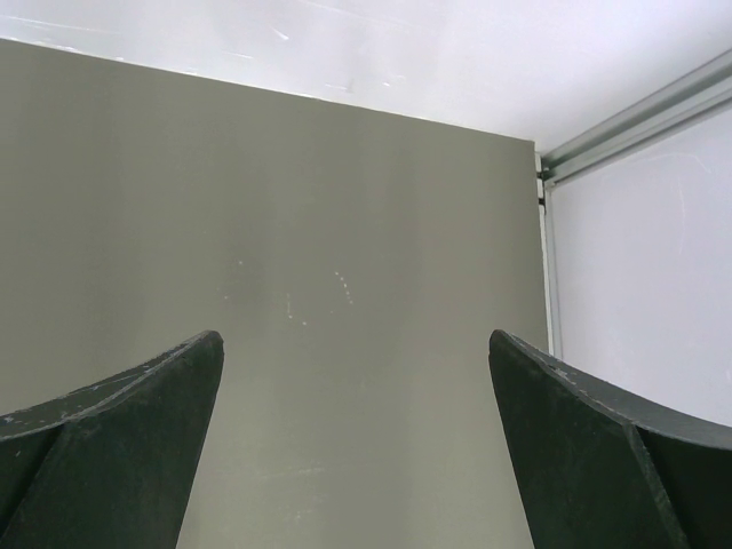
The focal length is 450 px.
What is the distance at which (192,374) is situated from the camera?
0.123m

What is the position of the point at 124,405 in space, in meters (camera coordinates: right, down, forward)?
(-0.048, 0.025, 0.088)

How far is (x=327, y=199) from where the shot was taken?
1.238ft

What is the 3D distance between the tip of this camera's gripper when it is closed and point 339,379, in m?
0.218

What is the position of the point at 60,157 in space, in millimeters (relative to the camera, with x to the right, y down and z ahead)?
(-215, -85, 311)

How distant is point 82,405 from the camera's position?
84mm

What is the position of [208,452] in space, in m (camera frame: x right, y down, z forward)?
(-0.112, 0.124, 0.316)

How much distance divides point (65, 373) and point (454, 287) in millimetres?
307

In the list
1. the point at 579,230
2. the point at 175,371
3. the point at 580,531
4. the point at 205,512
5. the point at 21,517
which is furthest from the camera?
the point at 579,230

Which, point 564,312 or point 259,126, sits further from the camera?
point 564,312

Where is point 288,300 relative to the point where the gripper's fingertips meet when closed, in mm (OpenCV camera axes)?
(-57, -3, 204)

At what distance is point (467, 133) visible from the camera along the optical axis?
0.440 m

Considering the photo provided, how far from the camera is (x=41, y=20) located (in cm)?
29.7

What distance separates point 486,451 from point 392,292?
16.4 cm

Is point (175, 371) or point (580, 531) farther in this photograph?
point (175, 371)

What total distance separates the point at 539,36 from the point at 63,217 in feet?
1.172

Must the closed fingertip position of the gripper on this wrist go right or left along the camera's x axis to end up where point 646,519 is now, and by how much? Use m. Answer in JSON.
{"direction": "right", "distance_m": 0.047}

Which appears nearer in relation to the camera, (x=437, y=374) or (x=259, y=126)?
(x=259, y=126)

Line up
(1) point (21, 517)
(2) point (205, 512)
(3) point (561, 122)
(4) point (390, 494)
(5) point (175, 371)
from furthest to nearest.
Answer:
1. (3) point (561, 122)
2. (4) point (390, 494)
3. (2) point (205, 512)
4. (5) point (175, 371)
5. (1) point (21, 517)

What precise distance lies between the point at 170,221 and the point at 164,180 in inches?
1.26

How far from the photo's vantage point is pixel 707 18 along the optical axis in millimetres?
303

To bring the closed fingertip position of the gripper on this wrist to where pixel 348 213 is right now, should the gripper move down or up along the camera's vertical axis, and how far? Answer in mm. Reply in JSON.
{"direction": "up", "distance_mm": 75}

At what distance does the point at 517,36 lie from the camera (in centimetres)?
31.6

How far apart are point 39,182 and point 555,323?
48.3 centimetres

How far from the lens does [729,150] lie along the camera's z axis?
346mm

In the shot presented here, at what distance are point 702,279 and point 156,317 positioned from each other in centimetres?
42.6

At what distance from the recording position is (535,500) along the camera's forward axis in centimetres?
11.0
